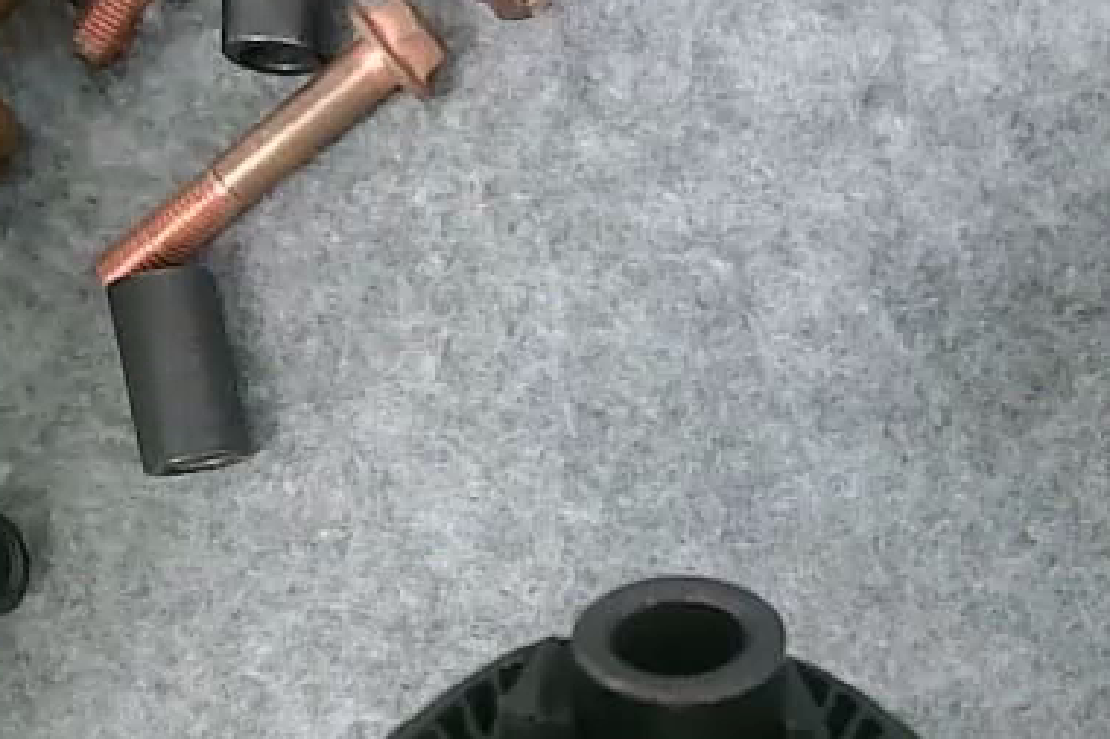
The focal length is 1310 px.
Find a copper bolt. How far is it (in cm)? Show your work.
Pixel: (392, 56)
Edge pixels: (126, 234), (427, 27)
Size in pixels = sqrt((427 - 126)^2 + (234 - 27)^2) = 365 px
Actual size: about 6.6 cm
Distance = focal length * actual size / size in pixels = 1310 * 6.6 / 365 = 23.7 cm
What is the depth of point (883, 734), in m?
0.118
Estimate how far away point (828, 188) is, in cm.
23.7
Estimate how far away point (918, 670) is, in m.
0.233
